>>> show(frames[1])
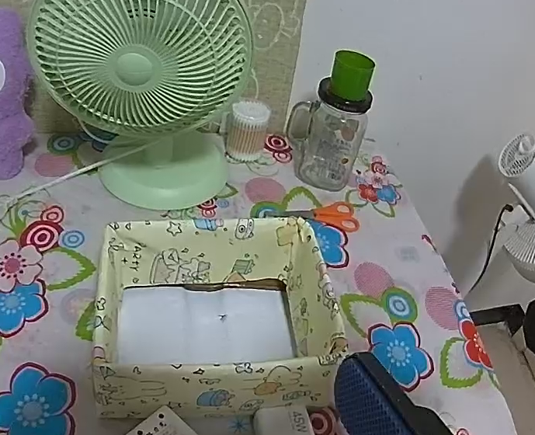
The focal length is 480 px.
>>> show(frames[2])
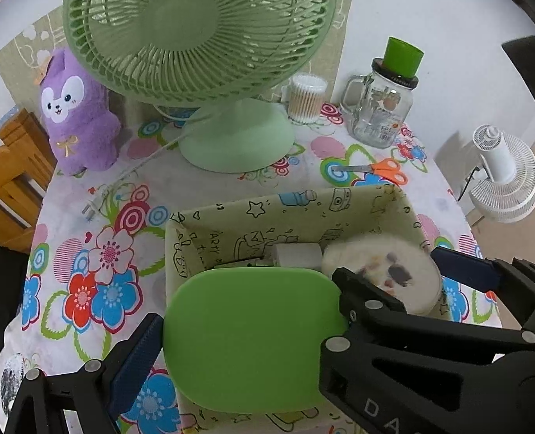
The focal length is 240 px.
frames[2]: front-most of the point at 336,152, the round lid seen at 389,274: The round lid seen at 389,274.
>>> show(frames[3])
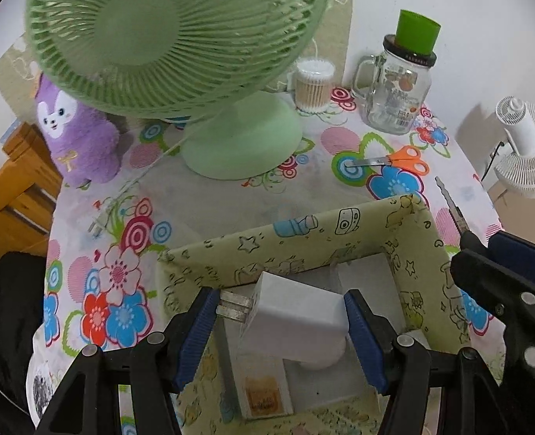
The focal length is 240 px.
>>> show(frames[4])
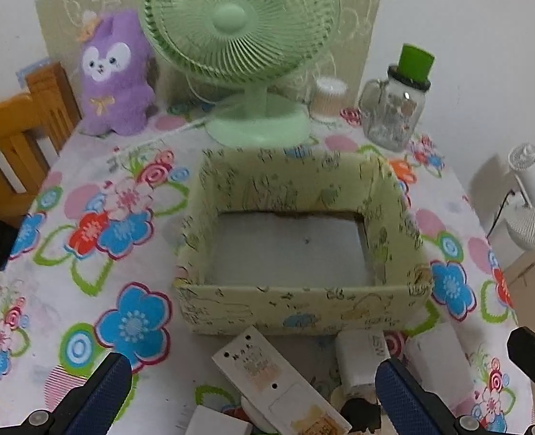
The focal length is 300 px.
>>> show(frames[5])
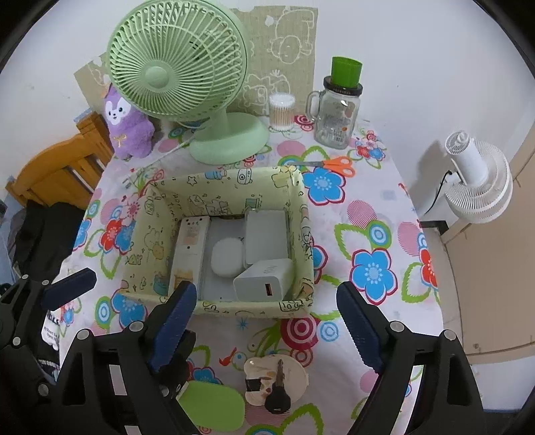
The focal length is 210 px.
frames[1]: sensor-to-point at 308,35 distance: 67.5 centimetres.
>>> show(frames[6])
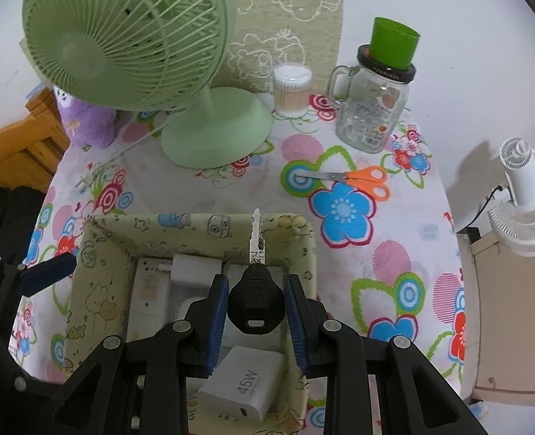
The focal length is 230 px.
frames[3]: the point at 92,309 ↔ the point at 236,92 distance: 29.8 centimetres.
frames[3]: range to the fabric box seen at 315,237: 16.1 centimetres.
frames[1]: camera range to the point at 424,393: 47.2 centimetres.
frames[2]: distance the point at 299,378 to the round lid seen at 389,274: 8.1 centimetres.
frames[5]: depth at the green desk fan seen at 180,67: 17.2 centimetres.
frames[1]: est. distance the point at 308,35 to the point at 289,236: 35.0 centimetres.
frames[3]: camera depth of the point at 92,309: 23.0 centimetres.
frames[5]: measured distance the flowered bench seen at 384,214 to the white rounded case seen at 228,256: 26.7 centimetres.
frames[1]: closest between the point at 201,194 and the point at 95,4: The point at 95,4.
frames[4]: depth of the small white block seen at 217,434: 18.3 centimetres.
